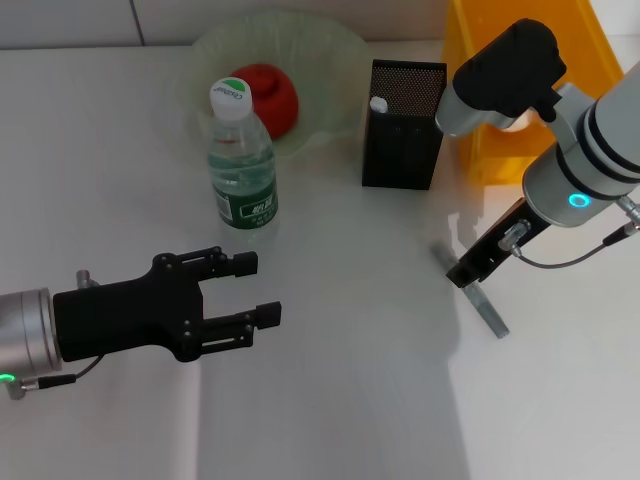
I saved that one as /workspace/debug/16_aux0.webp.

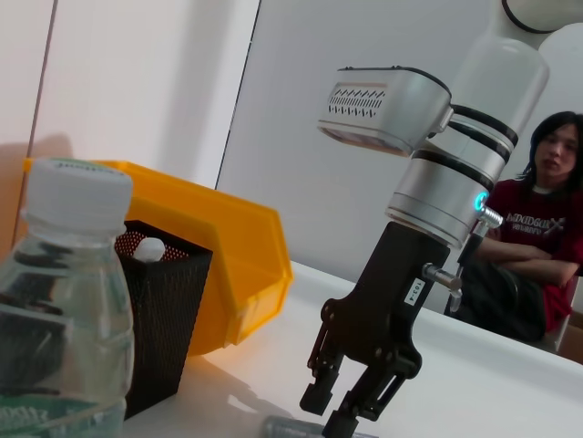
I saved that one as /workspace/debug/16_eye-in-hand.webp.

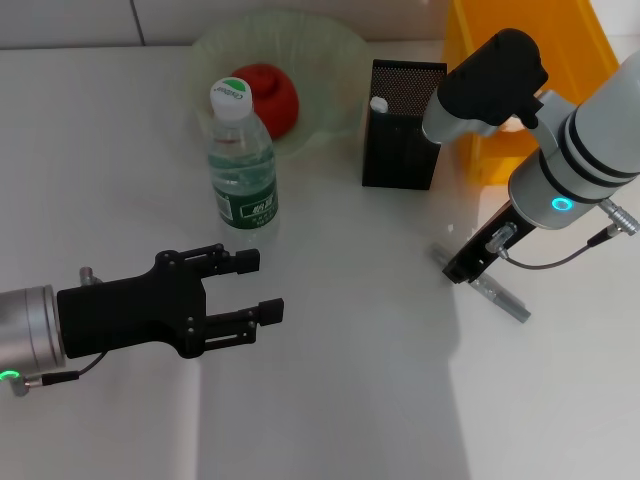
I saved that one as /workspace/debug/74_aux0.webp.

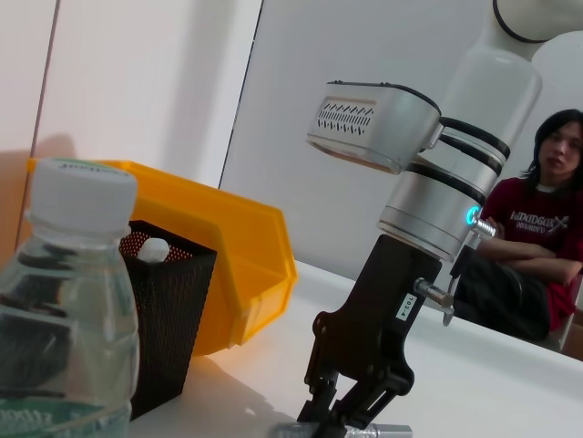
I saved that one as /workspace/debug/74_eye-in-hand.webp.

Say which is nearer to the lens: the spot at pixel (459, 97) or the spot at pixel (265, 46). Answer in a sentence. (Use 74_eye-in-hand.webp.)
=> The spot at pixel (459, 97) sits closer.
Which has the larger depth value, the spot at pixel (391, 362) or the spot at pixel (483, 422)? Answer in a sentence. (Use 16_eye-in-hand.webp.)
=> The spot at pixel (483, 422) is the farther one.
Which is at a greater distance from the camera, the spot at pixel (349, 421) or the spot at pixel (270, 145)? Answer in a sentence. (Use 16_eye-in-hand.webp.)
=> The spot at pixel (270, 145), it's more distant.
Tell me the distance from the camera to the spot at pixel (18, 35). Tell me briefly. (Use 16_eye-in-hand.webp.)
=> Around 459 millimeters.
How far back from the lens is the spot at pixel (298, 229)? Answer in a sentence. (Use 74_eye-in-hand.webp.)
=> The depth is 871 millimeters.
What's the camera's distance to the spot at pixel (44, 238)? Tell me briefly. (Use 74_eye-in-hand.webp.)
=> Looks like 177 millimeters.
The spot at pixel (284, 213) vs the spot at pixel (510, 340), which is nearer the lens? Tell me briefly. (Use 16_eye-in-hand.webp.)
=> Going with the spot at pixel (510, 340).
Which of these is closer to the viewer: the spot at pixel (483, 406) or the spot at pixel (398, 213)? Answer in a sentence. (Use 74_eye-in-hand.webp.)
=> Pretty sure it's the spot at pixel (398, 213).
